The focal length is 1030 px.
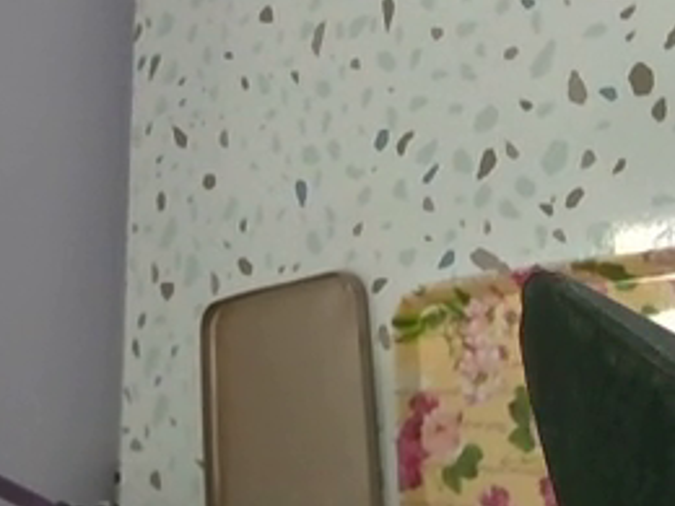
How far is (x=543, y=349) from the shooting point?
143mm

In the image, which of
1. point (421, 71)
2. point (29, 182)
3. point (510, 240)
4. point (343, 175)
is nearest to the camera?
point (510, 240)

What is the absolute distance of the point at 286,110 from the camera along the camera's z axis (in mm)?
787

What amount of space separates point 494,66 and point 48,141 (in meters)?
0.503

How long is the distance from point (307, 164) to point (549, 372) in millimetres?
628

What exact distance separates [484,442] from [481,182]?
0.155 m

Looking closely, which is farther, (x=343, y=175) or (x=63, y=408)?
(x=63, y=408)

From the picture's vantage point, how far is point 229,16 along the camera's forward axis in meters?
0.859

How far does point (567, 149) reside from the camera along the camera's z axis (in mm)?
593

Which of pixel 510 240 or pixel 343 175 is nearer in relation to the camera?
pixel 510 240

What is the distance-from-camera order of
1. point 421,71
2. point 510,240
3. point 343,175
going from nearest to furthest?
1. point 510,240
2. point 421,71
3. point 343,175

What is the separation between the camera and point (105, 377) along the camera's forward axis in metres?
0.989

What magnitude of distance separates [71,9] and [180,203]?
0.872 ft

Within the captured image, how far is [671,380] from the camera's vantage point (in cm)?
10.5

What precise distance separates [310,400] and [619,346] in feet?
2.061

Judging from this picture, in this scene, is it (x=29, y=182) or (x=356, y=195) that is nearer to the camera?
(x=356, y=195)

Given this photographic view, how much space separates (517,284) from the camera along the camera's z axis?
60.3cm

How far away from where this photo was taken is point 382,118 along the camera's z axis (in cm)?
70.7

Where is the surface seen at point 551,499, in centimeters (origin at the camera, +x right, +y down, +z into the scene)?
(11.4, 13.2, 57.8)

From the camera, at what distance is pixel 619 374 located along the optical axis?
0.117m

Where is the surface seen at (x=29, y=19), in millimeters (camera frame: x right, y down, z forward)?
(-302, -230, 968)

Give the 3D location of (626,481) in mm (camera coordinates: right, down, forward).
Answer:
(31, 24, 115)

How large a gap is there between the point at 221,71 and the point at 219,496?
0.348 metres
